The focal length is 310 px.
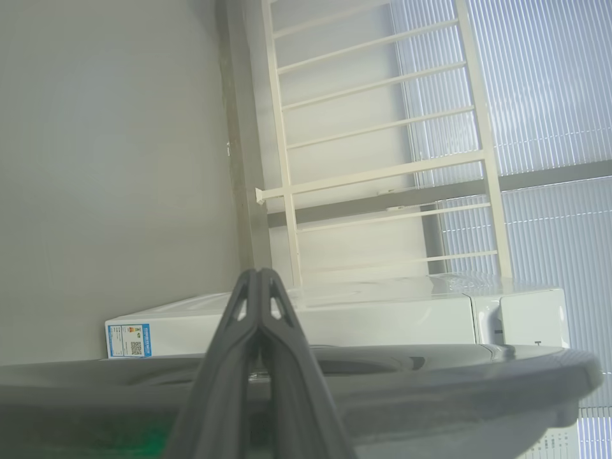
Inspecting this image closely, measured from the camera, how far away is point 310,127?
1360 millimetres

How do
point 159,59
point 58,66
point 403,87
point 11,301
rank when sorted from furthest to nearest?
point 403,87 > point 159,59 > point 58,66 > point 11,301

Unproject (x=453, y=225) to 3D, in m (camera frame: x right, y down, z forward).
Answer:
(0.584, -0.017, 1.309)

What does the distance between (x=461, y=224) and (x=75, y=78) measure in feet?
4.426

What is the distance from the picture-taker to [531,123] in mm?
1341

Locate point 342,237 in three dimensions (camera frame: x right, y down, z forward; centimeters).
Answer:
(15.6, 3.6, 137.5)

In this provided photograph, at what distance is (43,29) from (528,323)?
98.9 cm

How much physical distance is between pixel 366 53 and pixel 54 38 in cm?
114.0

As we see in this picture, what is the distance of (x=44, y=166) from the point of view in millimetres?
496

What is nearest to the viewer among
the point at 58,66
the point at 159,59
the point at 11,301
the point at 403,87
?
the point at 11,301

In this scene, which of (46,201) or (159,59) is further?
(159,59)

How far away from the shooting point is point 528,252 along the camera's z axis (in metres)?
1.368

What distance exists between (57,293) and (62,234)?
107 millimetres

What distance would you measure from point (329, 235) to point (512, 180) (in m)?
0.782

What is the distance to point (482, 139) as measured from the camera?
4.058ft

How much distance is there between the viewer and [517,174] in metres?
1.359

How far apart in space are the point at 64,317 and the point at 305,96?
3.964 feet

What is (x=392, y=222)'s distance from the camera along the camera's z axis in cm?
134.2

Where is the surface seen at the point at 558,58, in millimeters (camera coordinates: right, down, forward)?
(1024, -695, 1310)

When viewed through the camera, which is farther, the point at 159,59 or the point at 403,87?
the point at 403,87

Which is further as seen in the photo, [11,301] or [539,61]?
[539,61]

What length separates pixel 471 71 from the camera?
1240mm

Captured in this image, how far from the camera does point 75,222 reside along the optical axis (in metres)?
0.545
